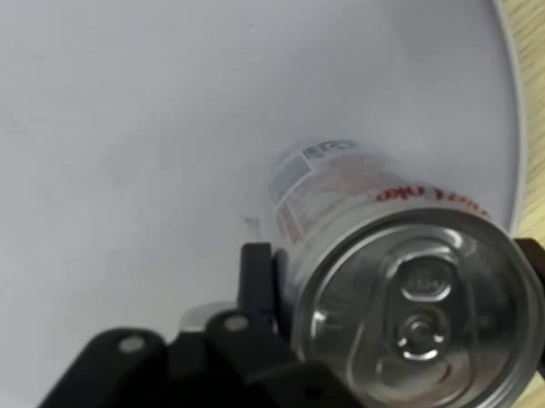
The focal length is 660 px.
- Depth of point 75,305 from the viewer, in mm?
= 240
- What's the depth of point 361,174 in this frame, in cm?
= 17.0
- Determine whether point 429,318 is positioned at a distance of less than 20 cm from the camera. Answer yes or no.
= Yes.
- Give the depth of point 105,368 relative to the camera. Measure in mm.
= 108
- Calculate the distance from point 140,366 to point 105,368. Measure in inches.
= 0.2
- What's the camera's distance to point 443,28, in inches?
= 8.9
